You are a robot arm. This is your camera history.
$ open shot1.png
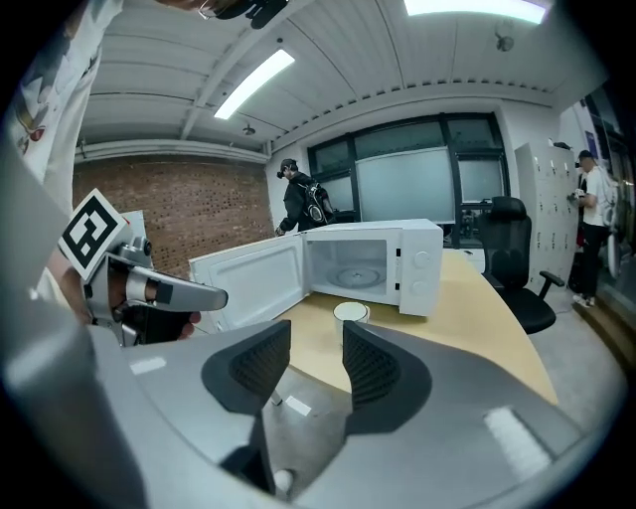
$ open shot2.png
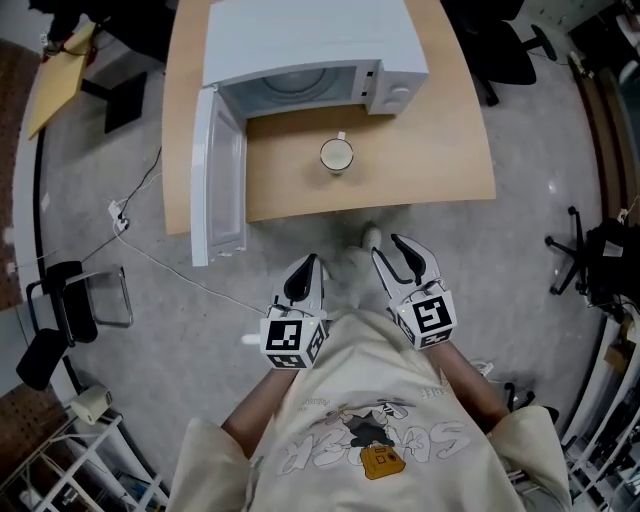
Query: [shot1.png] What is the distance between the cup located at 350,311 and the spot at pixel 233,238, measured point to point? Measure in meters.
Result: 2.98
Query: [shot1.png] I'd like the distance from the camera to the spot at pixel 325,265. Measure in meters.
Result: 0.65
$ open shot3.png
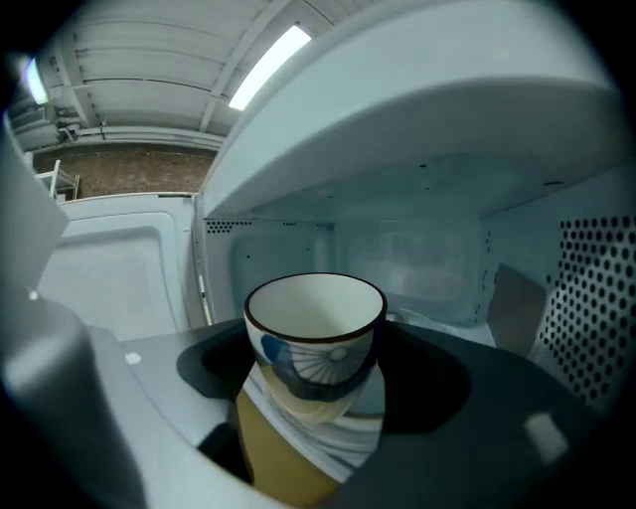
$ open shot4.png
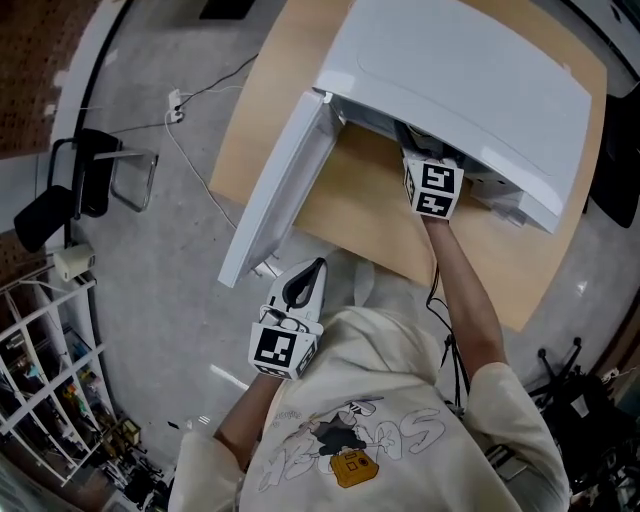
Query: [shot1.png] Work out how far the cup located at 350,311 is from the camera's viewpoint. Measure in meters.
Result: 0.31
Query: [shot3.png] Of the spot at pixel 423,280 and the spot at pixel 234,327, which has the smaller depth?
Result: spot at pixel 234,327
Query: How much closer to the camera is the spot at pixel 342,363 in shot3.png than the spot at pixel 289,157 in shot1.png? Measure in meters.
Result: 2.57
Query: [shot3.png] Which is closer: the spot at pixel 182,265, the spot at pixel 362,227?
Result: spot at pixel 182,265
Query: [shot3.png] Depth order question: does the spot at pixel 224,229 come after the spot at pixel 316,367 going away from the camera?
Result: yes
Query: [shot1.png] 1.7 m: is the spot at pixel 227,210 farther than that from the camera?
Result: yes
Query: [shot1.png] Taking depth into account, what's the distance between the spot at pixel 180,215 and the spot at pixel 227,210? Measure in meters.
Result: 0.85
